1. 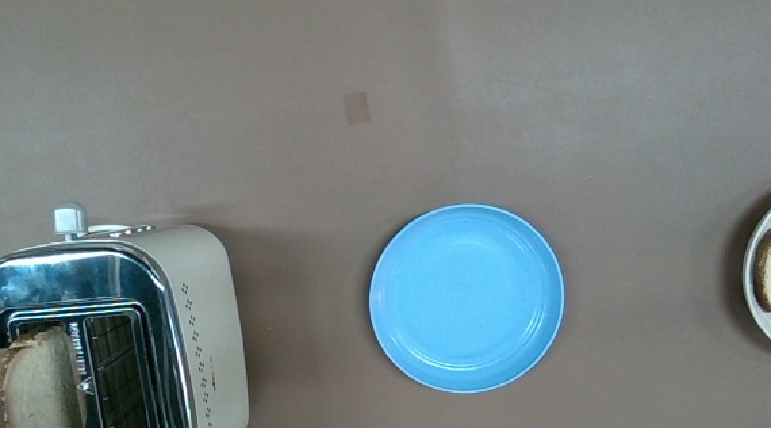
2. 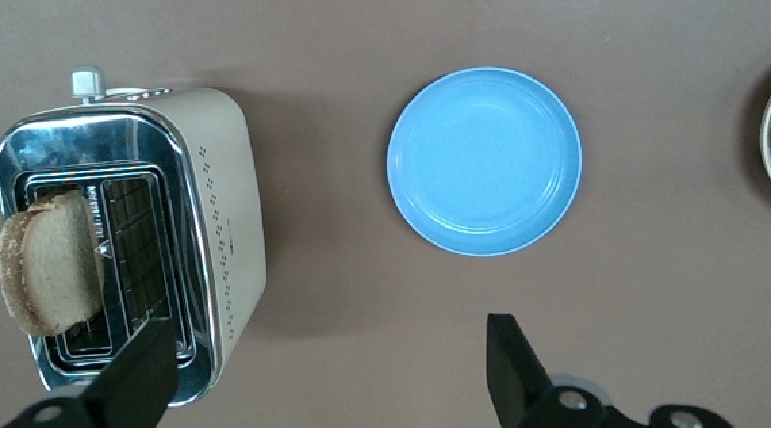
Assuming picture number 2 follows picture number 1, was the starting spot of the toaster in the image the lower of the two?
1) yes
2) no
1) yes
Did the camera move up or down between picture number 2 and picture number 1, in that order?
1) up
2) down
1) up
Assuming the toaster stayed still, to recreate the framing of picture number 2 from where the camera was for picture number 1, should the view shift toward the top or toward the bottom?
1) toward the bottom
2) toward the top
1) toward the bottom
